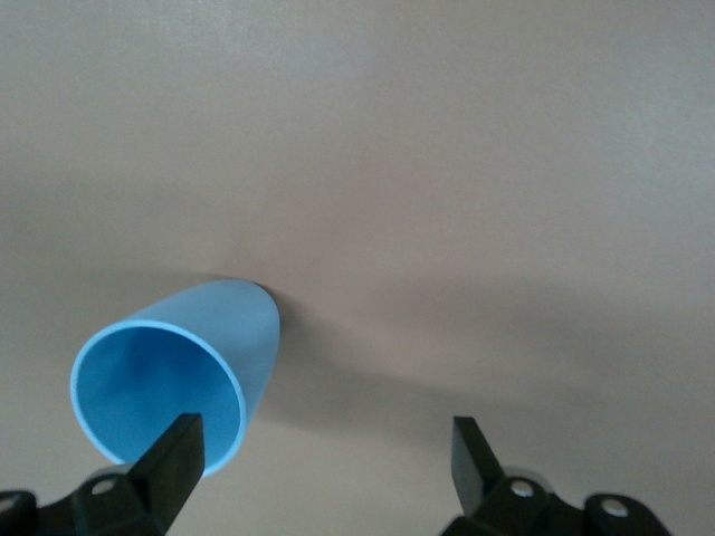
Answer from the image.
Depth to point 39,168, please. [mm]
268 mm
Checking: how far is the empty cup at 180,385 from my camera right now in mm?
241 mm
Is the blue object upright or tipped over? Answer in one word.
Tipped
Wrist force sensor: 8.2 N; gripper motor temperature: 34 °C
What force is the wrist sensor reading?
The wrist force sensor reads 8.2 N.
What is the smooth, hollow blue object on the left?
It is a plain blue cup.
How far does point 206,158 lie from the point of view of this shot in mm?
259 mm
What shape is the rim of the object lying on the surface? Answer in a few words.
Round, like a circle
